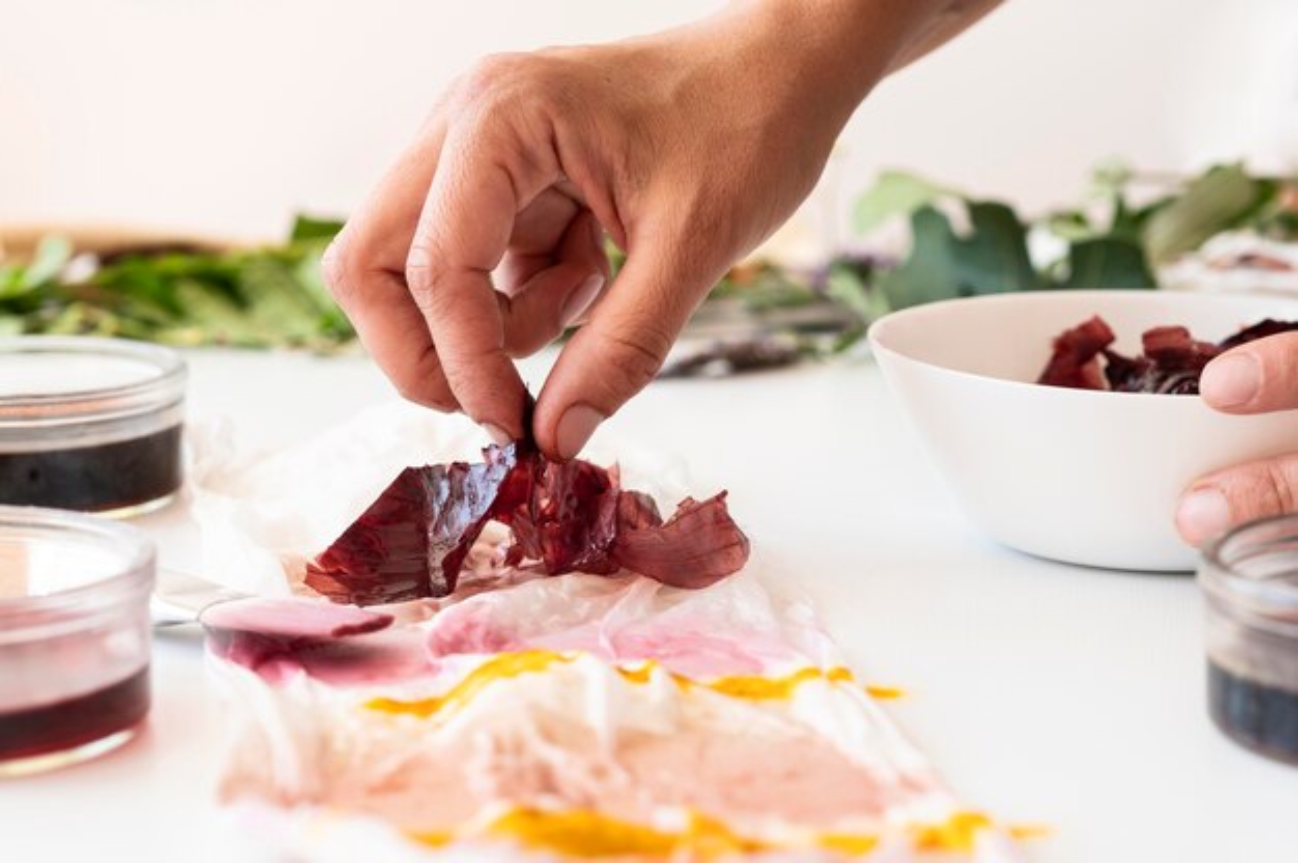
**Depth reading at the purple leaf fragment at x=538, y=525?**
65.0 cm

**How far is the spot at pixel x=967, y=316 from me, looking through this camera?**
73.6 cm

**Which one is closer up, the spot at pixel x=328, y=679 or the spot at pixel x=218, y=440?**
The spot at pixel x=328, y=679

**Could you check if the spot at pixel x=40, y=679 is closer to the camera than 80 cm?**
Yes

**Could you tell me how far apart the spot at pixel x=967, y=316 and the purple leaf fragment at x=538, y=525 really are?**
15.6 cm

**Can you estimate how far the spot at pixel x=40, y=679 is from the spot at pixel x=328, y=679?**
6.9 cm

